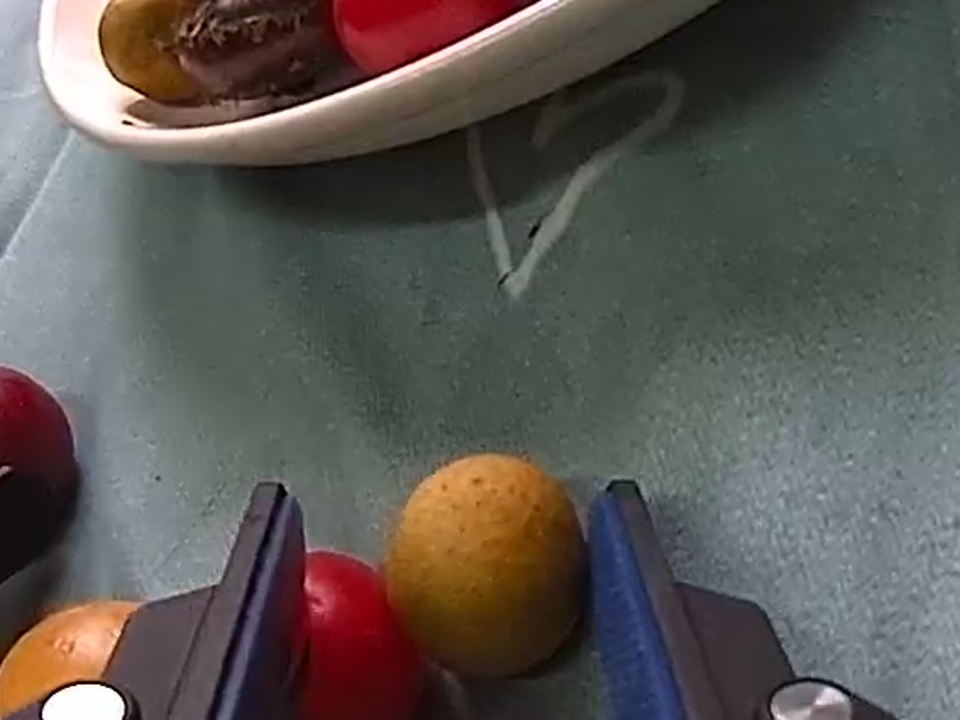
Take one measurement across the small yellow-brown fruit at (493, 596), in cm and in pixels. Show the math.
True span ≈ 2.8 cm
Endpoints: (457, 459), (515, 679)
Apparent span = √((515 - 457)² + (679 - 459)²) = 228 px
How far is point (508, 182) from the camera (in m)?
0.174
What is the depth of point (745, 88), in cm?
15.5
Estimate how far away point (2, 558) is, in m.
0.176
